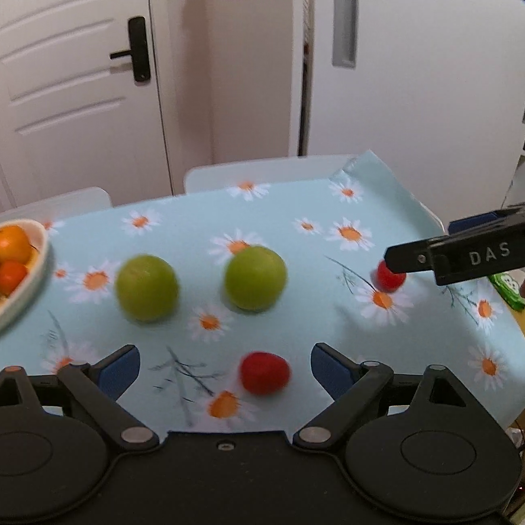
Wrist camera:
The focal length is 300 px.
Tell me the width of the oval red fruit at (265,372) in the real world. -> Probably around 1.4 inches.
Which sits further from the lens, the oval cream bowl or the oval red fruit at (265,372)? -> That's the oval cream bowl.
